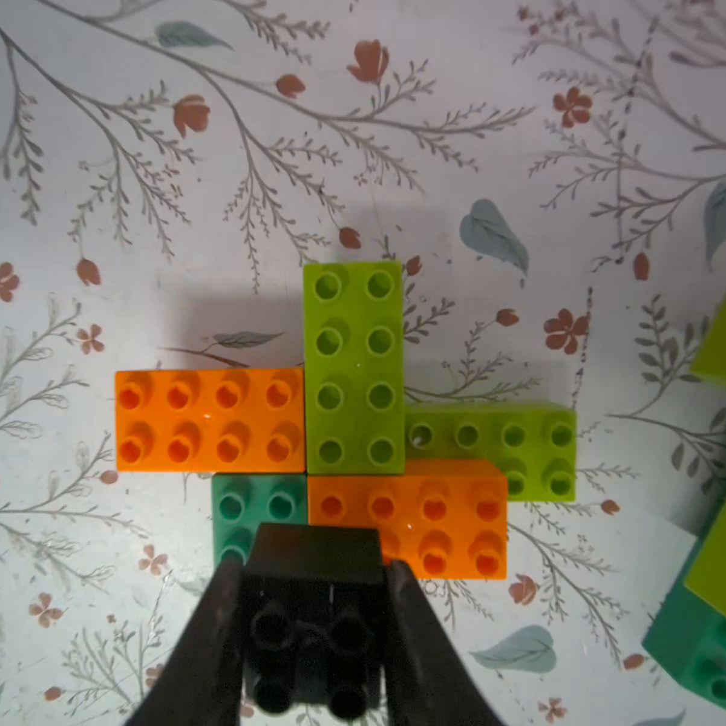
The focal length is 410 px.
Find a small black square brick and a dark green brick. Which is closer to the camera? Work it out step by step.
Small black square brick: at (313, 621), depth ≈ 7.9 cm
Dark green brick: at (247, 509), depth ≈ 13.1 cm
Compare the depths: 7.9 < 13.1
Answer: small black square brick
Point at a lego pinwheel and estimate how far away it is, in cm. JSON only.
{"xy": [353, 367], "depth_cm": 12.7}
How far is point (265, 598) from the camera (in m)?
0.079
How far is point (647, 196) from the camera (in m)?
0.161
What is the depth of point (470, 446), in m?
0.144
